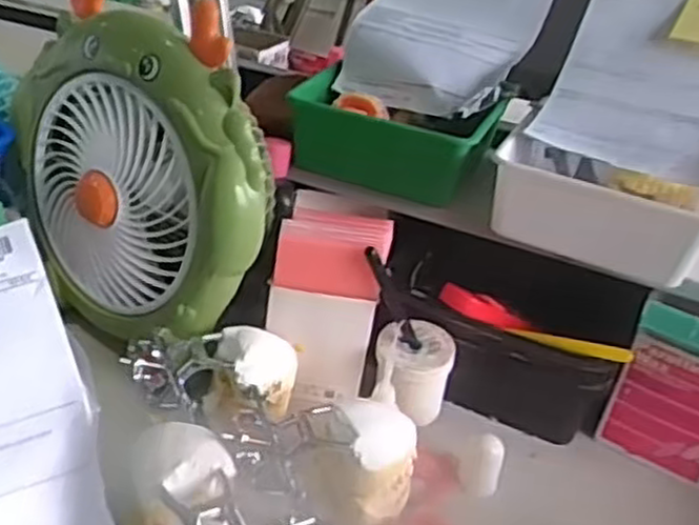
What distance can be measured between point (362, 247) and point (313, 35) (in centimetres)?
57.0

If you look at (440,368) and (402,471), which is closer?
(402,471)

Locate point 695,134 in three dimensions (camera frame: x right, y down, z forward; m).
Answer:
(0.232, -0.087, 0.578)

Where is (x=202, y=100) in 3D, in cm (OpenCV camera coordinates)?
(-9.7, -10.7, 51.7)

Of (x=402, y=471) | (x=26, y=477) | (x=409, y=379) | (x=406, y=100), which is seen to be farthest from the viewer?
(x=406, y=100)

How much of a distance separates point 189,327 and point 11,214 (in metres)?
0.21

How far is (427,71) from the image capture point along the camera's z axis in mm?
649

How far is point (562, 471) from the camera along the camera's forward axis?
596 millimetres

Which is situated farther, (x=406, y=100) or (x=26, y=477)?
(x=406, y=100)

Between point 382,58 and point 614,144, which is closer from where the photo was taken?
point 614,144

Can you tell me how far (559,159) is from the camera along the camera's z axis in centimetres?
64.8

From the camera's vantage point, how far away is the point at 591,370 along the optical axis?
57.9 cm

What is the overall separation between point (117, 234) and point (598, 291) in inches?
14.60

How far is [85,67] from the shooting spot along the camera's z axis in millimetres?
562

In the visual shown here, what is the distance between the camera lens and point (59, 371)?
0.41m

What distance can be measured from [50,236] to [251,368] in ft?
0.72

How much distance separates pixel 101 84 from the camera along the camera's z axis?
554mm

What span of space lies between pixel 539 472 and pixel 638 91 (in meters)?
0.28

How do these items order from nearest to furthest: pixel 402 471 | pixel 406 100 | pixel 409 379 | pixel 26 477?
pixel 26 477 < pixel 402 471 < pixel 409 379 < pixel 406 100

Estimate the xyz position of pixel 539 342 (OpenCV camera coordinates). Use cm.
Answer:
(13.3, 5.7, 58.9)

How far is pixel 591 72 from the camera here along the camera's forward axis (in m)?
0.62

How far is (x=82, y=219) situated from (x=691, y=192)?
0.45m

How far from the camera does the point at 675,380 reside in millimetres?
586
